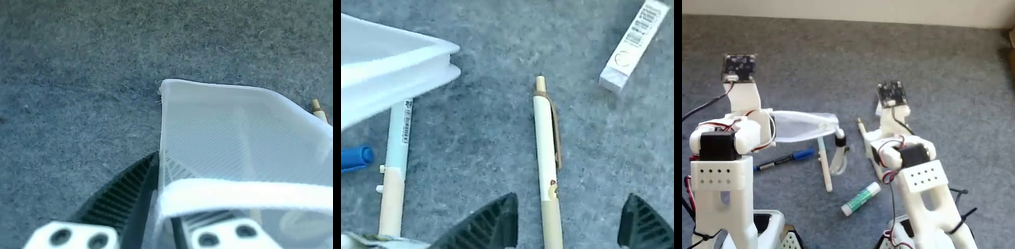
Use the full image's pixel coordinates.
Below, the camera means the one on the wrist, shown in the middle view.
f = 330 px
A ruler laid along the small box at pixel [633, 33] would read about 6 centimetres.
